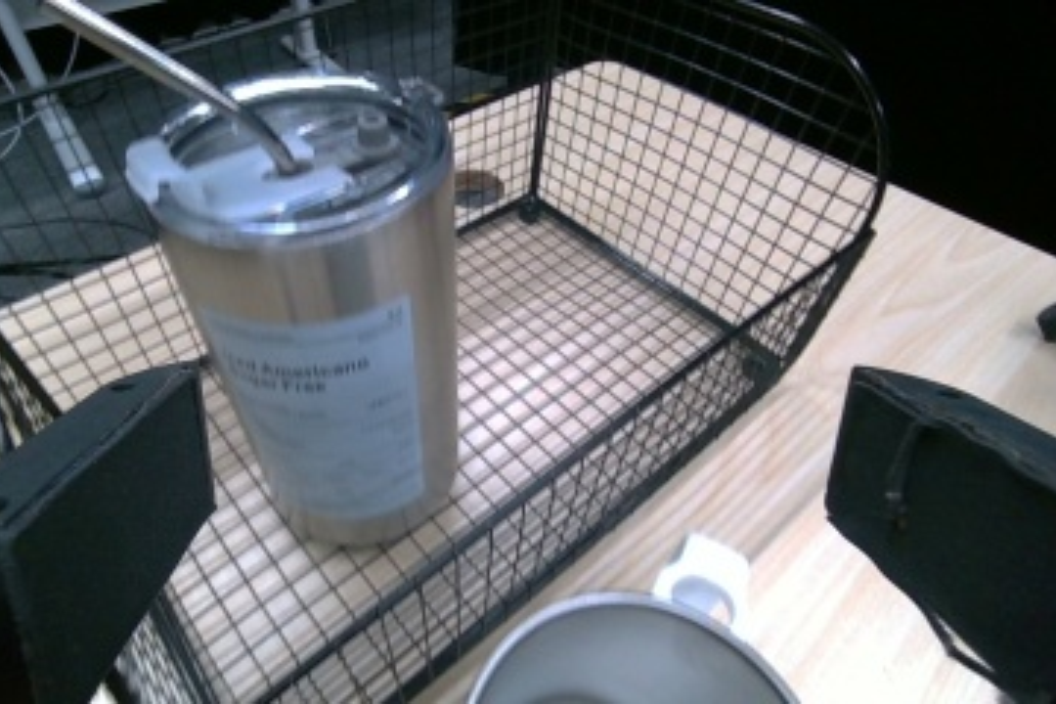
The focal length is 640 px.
the tall steel tumbler width, estimated: 3.1 in
camera range to the tall steel tumbler: 6.0 in
depth at the white label: 7.2 in
